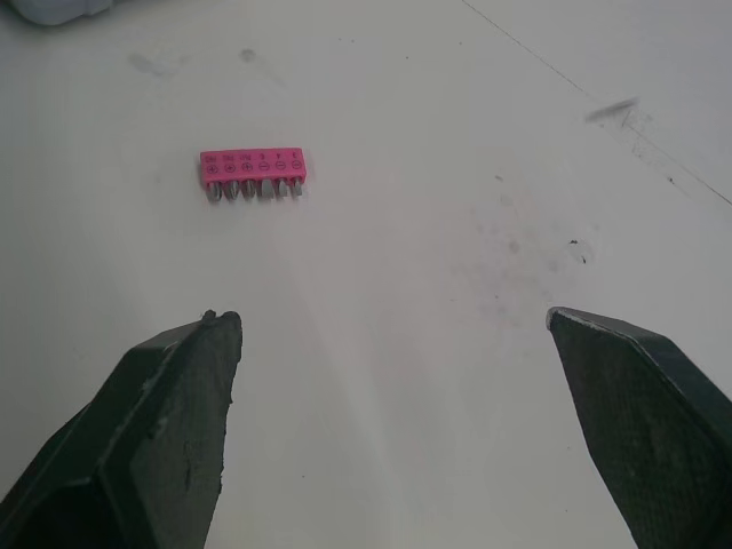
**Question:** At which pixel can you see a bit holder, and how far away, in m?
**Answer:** (254, 170), 0.206 m

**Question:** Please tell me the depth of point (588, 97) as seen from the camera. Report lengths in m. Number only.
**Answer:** 0.317

